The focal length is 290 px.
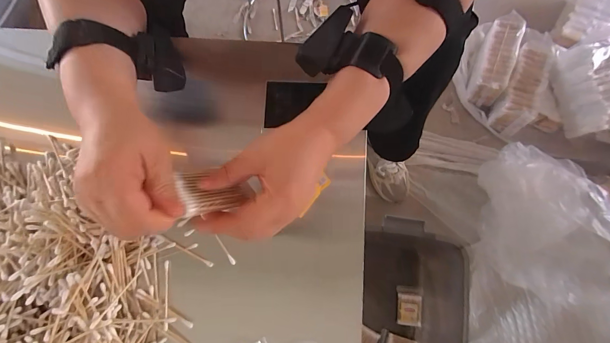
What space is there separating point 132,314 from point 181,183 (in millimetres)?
179

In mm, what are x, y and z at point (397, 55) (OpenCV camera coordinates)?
(86, -107, 271)

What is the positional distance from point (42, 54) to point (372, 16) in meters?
0.557

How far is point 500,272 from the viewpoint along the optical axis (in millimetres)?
738

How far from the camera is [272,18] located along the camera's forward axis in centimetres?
88.2

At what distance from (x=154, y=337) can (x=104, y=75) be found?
270 mm

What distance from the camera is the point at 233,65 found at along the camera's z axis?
15.42 inches

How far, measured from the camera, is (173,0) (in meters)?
0.447

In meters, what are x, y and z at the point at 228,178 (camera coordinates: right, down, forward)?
(-0.066, 0.006, 0.253)

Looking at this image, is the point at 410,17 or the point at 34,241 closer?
the point at 410,17

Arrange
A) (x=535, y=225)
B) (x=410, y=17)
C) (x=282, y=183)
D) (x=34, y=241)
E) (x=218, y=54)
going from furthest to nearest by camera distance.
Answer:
(x=535, y=225) → (x=218, y=54) → (x=34, y=241) → (x=410, y=17) → (x=282, y=183)

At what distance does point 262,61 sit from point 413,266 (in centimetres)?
65.1

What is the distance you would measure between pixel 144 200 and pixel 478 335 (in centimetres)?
84.2

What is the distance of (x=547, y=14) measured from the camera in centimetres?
90.9

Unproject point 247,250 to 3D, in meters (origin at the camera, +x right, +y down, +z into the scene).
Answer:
(-0.067, 0.091, 0.338)

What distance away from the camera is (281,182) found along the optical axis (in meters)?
0.241

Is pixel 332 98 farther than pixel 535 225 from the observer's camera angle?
No

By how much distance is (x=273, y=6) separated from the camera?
0.887 meters

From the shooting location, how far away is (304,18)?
887mm

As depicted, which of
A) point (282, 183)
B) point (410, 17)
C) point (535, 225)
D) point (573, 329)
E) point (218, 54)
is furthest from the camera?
point (573, 329)

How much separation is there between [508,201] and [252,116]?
1.880 feet

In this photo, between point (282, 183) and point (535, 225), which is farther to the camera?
point (535, 225)

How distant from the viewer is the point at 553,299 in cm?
71.2
